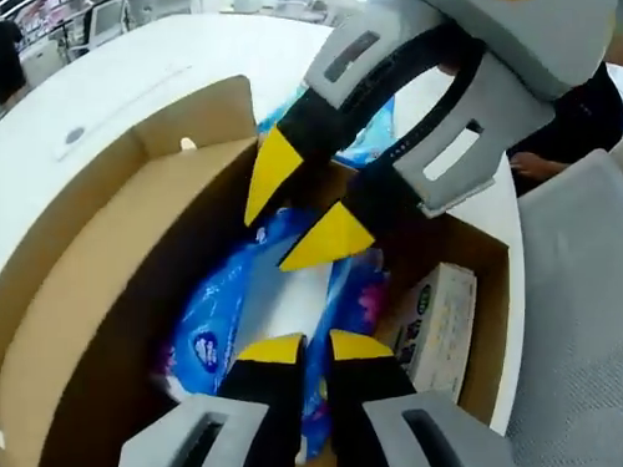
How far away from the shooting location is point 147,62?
38.3 cm

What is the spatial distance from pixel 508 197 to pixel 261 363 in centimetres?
34.8

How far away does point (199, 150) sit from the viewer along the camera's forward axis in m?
0.161

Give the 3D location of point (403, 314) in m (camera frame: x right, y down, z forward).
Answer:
(0.057, 0.052, 0.153)

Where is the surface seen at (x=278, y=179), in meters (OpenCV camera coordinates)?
(-0.014, -0.022, 0.106)

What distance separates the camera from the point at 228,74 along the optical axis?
353 millimetres

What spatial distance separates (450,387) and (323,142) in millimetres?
124

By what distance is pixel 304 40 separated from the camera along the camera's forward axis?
0.487 meters

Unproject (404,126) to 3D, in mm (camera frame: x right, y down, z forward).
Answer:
(125, -143, 317)

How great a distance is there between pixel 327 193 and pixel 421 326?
0.291 ft

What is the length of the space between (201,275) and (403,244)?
0.113 metres

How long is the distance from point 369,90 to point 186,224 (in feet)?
0.314

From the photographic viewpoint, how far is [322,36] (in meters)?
0.519

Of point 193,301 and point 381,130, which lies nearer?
point 193,301

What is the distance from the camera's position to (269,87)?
0.335 m

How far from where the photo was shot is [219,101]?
13.9cm

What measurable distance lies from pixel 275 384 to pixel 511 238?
0.952 ft

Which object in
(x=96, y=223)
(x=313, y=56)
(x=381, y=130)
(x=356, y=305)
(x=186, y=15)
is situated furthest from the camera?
(x=186, y=15)

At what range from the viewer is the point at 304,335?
107mm

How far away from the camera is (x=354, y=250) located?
0.325 ft

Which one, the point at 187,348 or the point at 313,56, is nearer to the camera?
the point at 187,348

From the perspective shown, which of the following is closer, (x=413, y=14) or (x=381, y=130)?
(x=413, y=14)

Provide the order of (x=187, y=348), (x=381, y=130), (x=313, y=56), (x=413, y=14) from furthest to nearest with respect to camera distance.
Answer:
(x=313, y=56)
(x=381, y=130)
(x=187, y=348)
(x=413, y=14)
